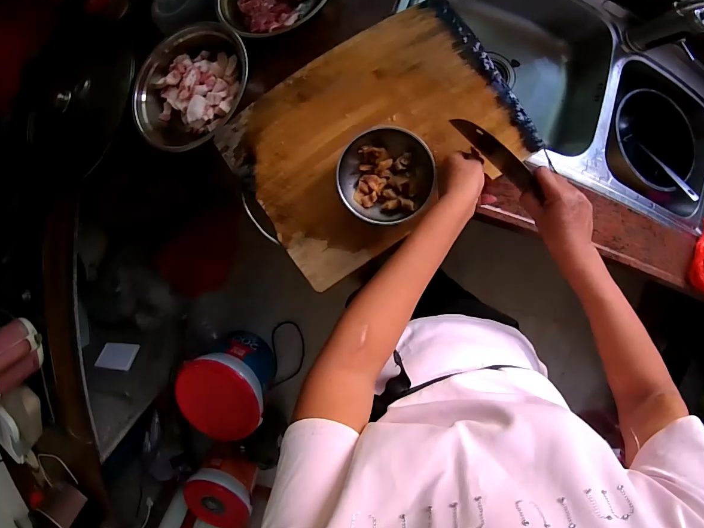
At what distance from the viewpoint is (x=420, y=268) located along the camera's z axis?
371 millimetres

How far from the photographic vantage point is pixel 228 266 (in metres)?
1.329

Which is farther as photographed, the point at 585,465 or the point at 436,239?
the point at 436,239

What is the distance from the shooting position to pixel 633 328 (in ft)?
1.090

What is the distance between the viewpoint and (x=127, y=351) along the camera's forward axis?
1.250 meters

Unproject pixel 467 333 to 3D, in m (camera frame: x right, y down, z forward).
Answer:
(0.141, 0.085, 0.434)

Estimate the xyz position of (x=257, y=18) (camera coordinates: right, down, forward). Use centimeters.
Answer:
(-17.2, -39.4, 48.9)

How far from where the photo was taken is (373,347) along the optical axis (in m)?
0.326

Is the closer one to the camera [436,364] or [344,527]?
[344,527]

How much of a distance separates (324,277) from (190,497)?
1356mm

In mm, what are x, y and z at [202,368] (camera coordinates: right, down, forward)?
(-518, 337, 1145)

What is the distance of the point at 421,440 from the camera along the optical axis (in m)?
0.238

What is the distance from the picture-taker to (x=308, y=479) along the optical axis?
0.226 meters

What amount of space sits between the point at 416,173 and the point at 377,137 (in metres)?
0.077

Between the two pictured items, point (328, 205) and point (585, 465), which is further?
point (328, 205)

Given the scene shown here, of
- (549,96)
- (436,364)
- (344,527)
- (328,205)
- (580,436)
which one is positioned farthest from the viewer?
(549,96)

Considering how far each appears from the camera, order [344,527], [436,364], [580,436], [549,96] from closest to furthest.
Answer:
[344,527]
[580,436]
[436,364]
[549,96]

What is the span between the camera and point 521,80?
0.702 m

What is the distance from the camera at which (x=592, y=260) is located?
385mm

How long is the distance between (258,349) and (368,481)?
125.7 centimetres

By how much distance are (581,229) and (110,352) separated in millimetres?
1565

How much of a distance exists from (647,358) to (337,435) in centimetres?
35.1

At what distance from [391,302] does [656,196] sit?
0.757 m
